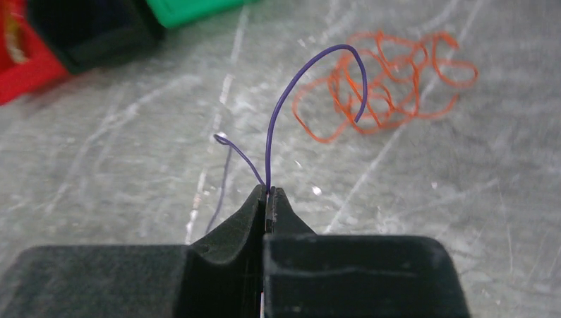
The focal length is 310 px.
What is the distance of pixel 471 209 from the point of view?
24.0 cm

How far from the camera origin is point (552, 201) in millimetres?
225

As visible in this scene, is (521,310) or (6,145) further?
(6,145)

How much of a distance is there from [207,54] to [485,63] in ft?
0.866

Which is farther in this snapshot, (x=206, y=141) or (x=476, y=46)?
(x=206, y=141)

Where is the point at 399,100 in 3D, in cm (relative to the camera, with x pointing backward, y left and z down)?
(-26.7, -10.5, -5.1)

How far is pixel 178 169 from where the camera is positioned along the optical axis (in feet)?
1.059

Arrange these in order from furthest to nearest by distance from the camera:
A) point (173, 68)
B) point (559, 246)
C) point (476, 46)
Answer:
1. point (173, 68)
2. point (476, 46)
3. point (559, 246)

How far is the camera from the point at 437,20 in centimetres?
26.6

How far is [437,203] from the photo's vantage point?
0.813ft

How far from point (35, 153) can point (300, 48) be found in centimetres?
35.8

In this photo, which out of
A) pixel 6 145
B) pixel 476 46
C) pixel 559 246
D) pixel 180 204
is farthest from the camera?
pixel 6 145

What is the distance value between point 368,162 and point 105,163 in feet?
0.955

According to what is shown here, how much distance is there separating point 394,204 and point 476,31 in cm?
16.2

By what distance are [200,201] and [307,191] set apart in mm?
111

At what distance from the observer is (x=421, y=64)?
26.5 cm

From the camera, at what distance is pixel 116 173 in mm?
346

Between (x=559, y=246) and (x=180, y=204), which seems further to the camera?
(x=180, y=204)

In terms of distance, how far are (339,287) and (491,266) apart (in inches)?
10.33

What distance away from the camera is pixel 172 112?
335 millimetres

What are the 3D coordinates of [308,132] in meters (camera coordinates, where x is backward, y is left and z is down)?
(-0.287, -0.026, -0.025)

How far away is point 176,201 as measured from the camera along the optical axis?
0.319m

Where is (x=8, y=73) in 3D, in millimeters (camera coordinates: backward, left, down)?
(-353, 317, -99)
